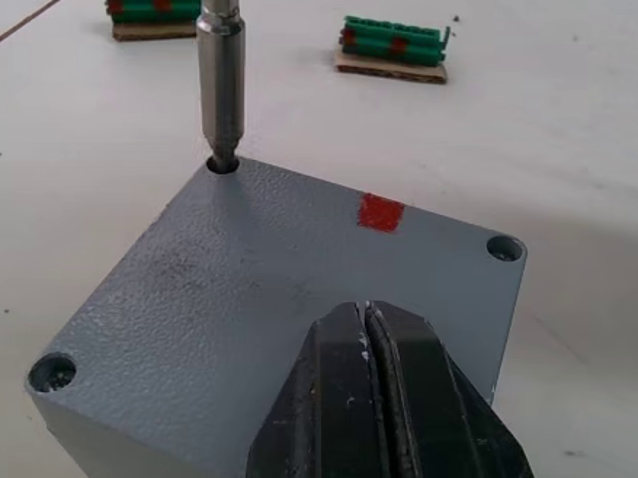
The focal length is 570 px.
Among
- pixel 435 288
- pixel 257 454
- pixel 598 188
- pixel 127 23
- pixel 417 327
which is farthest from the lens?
pixel 127 23

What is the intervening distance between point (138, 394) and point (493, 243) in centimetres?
7.8

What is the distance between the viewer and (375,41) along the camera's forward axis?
0.264 metres

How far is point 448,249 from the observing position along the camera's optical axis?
12.1 centimetres

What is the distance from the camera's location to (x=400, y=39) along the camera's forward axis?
26.3 centimetres

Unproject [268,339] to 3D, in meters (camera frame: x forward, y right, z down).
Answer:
(0.106, -0.009, 0.019)

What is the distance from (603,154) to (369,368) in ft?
0.672

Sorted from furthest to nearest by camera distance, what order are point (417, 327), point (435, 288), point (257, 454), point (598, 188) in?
point (598, 188) > point (435, 288) > point (417, 327) > point (257, 454)

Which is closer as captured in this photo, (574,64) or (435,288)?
(435,288)

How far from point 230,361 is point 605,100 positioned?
0.237 meters

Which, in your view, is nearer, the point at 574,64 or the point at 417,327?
the point at 417,327

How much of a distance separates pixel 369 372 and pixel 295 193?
6.6 cm

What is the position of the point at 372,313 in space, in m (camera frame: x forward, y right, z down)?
(0.098, 0.009, 0.013)

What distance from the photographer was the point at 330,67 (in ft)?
0.877

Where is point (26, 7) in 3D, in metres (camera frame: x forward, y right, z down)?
(0.282, -0.143, -0.113)

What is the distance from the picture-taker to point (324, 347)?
8.2 centimetres

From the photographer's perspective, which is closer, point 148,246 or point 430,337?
point 430,337

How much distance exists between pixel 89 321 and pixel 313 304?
4.1 centimetres

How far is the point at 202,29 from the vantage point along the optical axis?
116 mm

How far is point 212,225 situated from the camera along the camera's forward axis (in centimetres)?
12.3

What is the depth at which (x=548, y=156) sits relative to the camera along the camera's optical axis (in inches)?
9.31

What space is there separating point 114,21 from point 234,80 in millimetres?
175

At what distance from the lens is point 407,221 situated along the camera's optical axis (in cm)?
12.5
